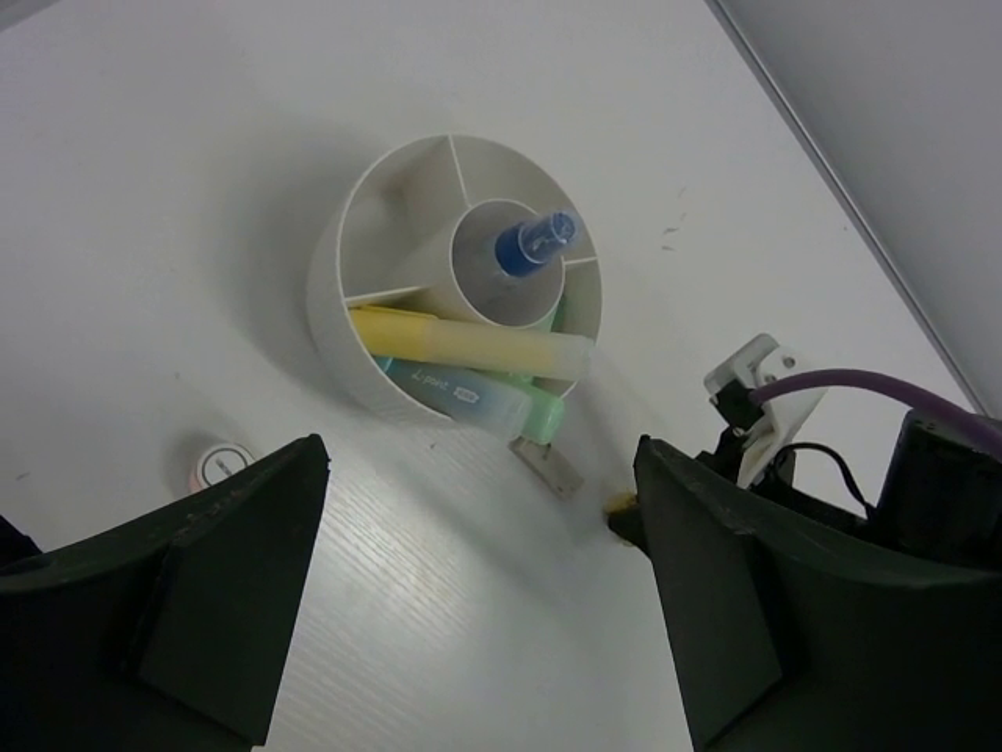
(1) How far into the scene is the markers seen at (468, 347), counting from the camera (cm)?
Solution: approx. 26.9 centimeters
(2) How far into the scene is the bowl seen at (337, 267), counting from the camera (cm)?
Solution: approx. 26.0 centimeters
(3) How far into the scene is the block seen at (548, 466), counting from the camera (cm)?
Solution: approx. 40.5 centimeters
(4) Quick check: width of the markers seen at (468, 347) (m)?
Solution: approx. 0.020 meters
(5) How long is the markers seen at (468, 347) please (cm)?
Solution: approx. 10.5 centimeters
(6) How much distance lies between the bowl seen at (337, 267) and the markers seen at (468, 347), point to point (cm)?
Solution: approx. 6.5 centimeters
